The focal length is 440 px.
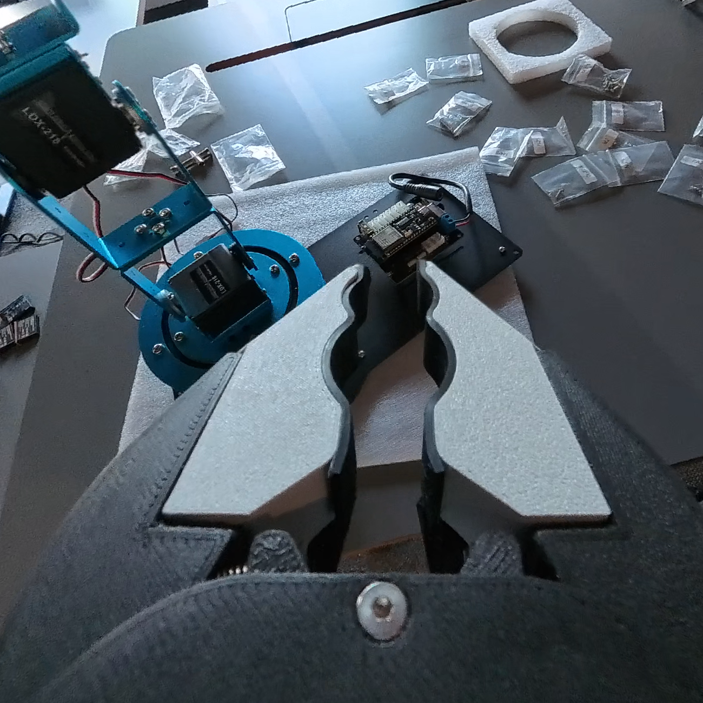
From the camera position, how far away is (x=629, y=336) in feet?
0.970

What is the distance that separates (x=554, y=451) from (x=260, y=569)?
0.048m

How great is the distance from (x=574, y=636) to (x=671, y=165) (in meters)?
0.437

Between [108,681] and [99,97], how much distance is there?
0.186 meters

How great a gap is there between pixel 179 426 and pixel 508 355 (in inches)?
2.61

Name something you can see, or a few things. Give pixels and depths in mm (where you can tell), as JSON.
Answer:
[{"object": "dark table", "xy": [635, 322], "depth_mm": 298}, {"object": "black plate", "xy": [382, 327], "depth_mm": 334}, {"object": "circuit board", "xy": [405, 232], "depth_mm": 326}, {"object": "white foam sheet", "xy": [326, 198], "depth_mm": 410}, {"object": "servo", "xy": [219, 293], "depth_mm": 256}, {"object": "white foam ring", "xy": [539, 35]}]

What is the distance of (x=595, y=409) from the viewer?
0.257ft

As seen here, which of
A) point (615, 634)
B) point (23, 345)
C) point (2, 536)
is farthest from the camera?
point (23, 345)

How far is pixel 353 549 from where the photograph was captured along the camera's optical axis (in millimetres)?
288

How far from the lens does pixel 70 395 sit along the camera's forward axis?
38.7 cm

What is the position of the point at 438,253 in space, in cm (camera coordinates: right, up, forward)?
(7.4, 8.3, 34.8)

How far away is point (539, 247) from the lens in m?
0.342

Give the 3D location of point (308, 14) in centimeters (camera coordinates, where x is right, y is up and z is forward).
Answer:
(-5.8, 47.2, 56.9)

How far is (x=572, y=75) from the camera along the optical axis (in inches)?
15.84

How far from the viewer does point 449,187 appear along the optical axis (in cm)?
38.4

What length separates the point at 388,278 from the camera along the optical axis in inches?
13.79

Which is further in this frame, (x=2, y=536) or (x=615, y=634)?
(x=2, y=536)
